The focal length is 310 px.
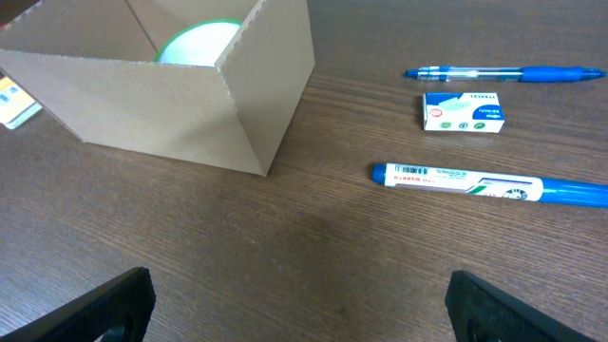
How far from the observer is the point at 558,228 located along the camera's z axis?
184 mm

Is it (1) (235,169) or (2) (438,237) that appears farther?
(1) (235,169)

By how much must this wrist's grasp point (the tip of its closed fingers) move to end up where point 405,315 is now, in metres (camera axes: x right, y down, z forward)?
(0.058, 0.047, 0.077)

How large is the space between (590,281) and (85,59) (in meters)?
0.308

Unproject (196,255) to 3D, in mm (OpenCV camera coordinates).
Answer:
(-72, 59, 212)

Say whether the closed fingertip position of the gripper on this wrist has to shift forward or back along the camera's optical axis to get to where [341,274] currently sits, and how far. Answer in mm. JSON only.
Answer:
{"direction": "forward", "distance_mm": 95}

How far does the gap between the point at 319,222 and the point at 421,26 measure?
0.235 metres

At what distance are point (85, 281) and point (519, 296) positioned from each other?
275mm

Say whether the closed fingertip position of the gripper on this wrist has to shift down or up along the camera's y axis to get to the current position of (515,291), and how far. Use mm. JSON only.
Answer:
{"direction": "down", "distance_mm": 33}

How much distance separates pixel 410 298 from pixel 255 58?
168 mm

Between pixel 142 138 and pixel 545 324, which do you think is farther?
pixel 142 138

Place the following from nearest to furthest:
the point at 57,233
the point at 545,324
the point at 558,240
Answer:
the point at 545,324
the point at 558,240
the point at 57,233

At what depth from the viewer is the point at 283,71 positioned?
0.227 metres

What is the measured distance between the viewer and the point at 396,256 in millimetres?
190

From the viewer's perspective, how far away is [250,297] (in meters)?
0.191

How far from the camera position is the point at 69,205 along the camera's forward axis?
0.253 metres

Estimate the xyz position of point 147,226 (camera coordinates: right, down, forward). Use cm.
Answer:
(-11.5, 4.3, 23.0)

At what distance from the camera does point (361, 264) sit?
0.627 ft

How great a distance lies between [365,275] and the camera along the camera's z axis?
187 mm

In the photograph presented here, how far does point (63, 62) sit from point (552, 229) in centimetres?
31.4

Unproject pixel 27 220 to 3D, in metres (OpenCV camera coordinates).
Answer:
(-0.226, 0.042, 0.252)

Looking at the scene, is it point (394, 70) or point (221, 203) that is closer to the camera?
point (221, 203)

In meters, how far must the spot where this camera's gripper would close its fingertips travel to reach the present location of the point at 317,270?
0.103

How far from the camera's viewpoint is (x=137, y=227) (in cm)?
23.1

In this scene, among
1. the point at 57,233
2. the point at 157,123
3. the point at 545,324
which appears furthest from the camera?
the point at 57,233

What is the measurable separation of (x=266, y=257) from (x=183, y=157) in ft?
0.368

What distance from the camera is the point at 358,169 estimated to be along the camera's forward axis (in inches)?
9.03
